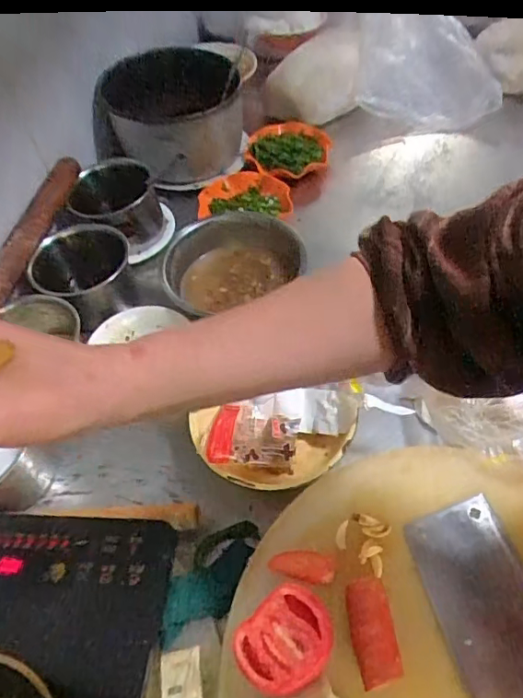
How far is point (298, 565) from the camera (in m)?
0.492
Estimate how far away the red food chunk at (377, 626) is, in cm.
45.3
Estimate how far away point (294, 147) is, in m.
0.922
